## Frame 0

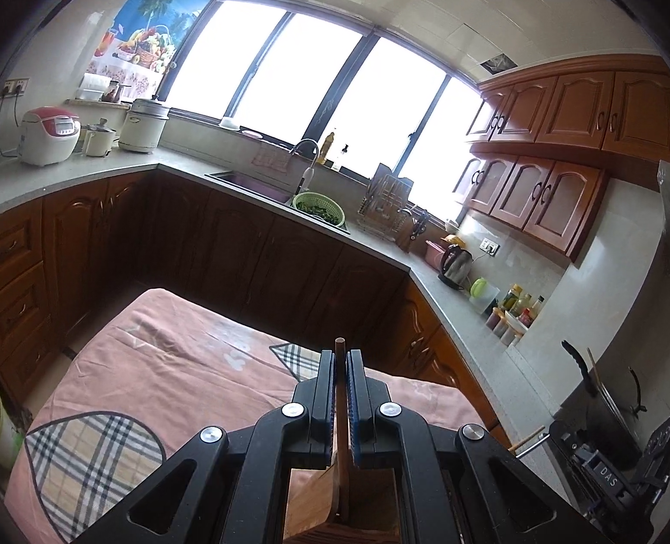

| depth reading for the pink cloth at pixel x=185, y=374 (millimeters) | 319 |
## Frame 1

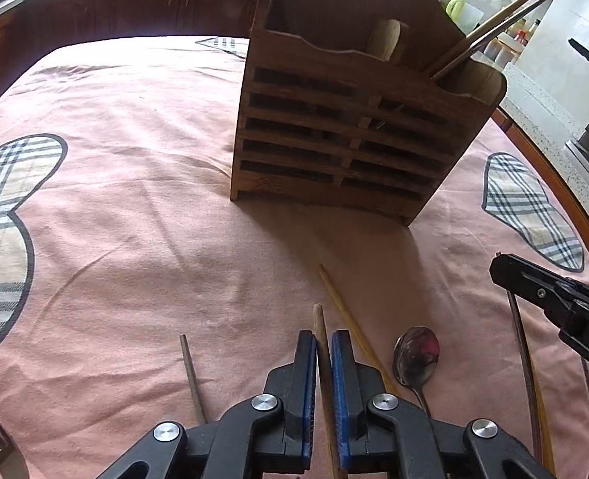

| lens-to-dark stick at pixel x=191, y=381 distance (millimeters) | 152 |
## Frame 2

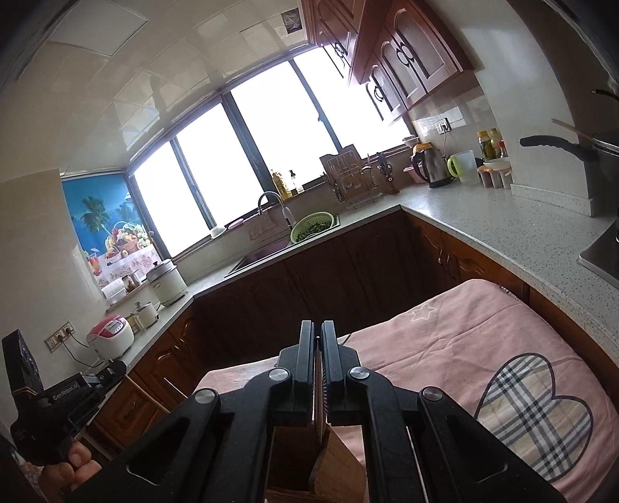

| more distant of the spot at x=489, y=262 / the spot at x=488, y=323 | spot at x=489, y=262 |
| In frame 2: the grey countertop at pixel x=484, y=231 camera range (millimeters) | 470 |
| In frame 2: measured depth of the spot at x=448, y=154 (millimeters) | 1187 |
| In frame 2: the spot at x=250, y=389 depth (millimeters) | 68 |
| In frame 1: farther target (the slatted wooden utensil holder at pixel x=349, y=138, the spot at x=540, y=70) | spot at x=540, y=70 |
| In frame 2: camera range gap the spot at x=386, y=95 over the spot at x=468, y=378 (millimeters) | 856 |
